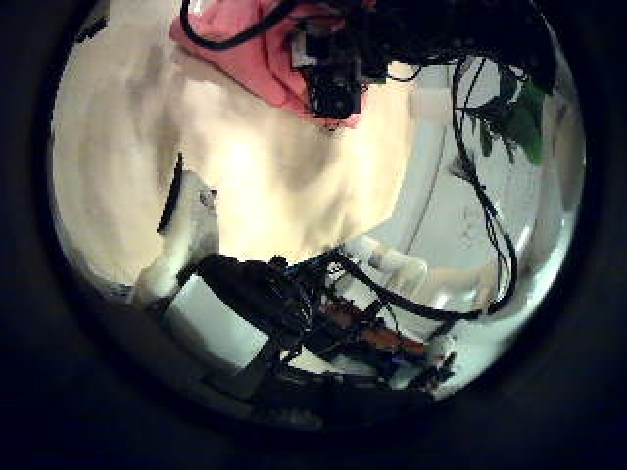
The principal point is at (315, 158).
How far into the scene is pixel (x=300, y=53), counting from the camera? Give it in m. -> 0.145 m
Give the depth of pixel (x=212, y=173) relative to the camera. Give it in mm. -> 161 mm
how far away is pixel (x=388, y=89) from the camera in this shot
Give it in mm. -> 423 mm
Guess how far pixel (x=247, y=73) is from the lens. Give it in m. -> 0.146 m
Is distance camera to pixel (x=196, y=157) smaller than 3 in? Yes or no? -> no
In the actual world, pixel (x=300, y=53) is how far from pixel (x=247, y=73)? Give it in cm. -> 6.4 cm
